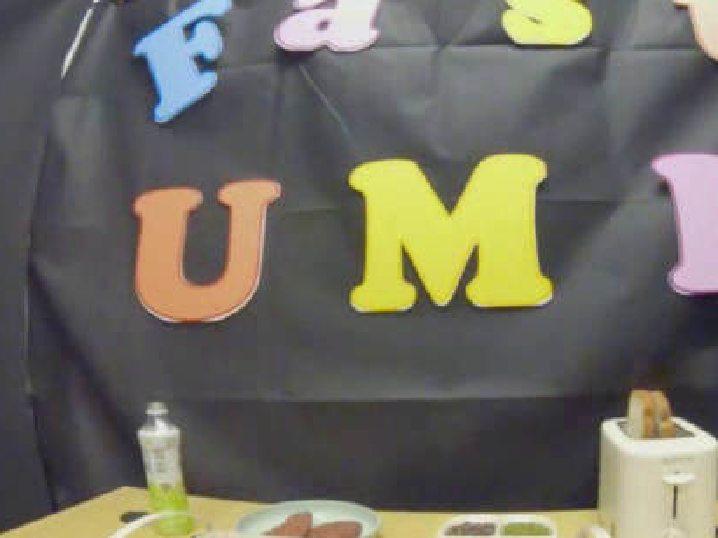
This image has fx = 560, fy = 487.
(1) Do you think the spot at (231, 46) or the white toaster at (657, 488) is closer to the camera?
A) the spot at (231, 46)
B) the white toaster at (657, 488)
Solution: B
(2) Quick check: how far is the spot at (378, 432) from the white toaster at (657, 488)?
A) 52 centimeters
B) 35 centimeters
Solution: A
(3) the spot at (184, 145) or the spot at (409, 500) nearer to camera
A) the spot at (409, 500)
B) the spot at (184, 145)
Solution: A
